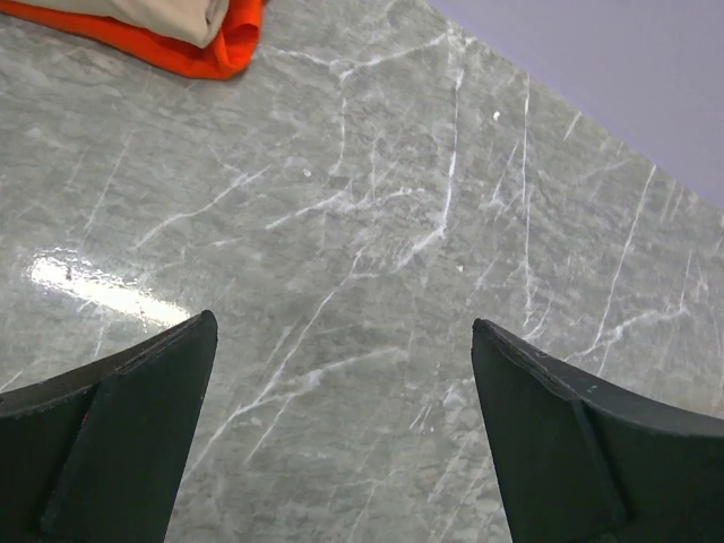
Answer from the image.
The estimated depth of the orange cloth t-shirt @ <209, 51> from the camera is 35.7 centimeters.
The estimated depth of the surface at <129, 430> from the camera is 9.5 centimeters.
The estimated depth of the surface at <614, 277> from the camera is 53.9 centimeters.
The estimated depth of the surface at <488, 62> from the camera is 52.6 centimeters.
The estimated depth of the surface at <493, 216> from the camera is 47.8 centimeters.
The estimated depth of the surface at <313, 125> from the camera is 41.1 centimeters.
